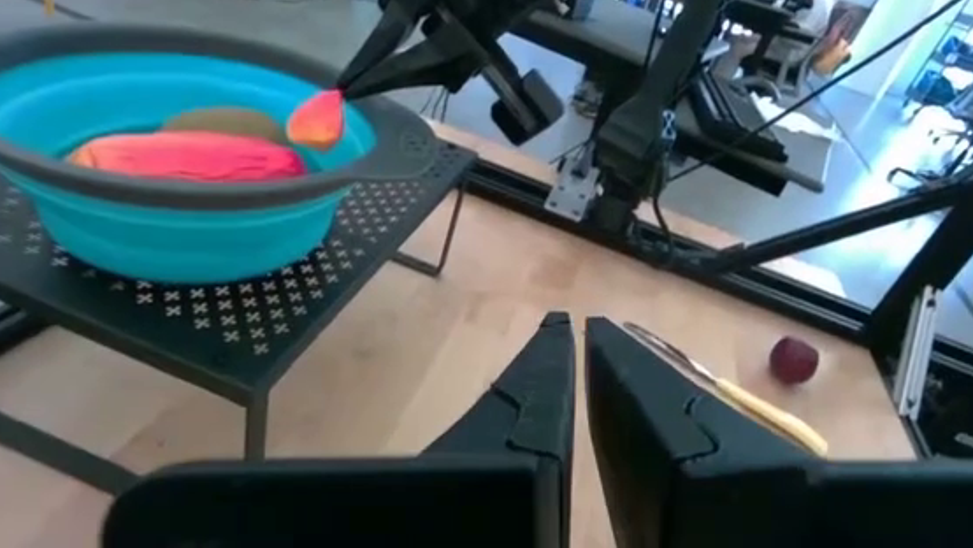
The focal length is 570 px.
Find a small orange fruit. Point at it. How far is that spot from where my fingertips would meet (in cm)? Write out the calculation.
Where the fingertips would meet: at (575, 337), depth ≈ 11.0 cm
Small orange fruit: at (317, 113), depth ≈ 32.5 cm
Forward = object depth − fingertip depth = 32.5 − 11.0 = 21.5 cm
Right of the fingertips ≈ -12.8 cm
Down from the fingertips ≈ -9.0 cm
Total distance = √(forward² + right² + down²) = √(21.5² + (-12.8)² + (-9.0)²) = 26.6 cm
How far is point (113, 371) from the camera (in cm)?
38.3
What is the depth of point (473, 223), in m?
0.678
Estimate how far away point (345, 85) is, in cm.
31.3
